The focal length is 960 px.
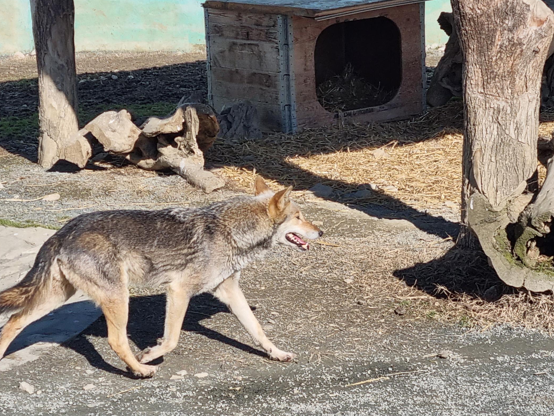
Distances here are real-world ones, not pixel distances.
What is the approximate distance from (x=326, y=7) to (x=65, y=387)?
23.1 ft

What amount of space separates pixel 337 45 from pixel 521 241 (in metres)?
8.89

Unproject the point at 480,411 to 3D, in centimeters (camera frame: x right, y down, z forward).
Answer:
(100, 100, 469)

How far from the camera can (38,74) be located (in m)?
11.7

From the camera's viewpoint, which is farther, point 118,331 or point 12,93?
point 12,93

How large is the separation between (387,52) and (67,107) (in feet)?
17.0

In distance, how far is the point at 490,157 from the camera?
686 centimetres

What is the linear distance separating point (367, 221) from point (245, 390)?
11.8 ft

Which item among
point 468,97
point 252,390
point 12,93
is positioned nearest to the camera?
point 252,390

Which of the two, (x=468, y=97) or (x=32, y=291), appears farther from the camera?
(x=468, y=97)

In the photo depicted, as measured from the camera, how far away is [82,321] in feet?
20.1

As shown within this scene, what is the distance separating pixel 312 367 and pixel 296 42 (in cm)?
668

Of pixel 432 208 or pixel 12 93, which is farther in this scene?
pixel 12 93

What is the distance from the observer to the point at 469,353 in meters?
5.47

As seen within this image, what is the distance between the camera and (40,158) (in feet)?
35.1

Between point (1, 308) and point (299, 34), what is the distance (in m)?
6.99

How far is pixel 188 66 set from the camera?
17.2 m

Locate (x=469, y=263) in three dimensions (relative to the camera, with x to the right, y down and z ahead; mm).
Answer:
(1348, 389, 6713)

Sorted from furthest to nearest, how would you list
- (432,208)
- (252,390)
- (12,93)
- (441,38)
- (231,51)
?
(441,38), (12,93), (231,51), (432,208), (252,390)

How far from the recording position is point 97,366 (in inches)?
213

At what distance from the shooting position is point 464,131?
6.99m

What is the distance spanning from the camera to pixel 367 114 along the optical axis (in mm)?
12400

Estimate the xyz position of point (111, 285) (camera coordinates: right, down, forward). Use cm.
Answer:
(-88, 41, 511)
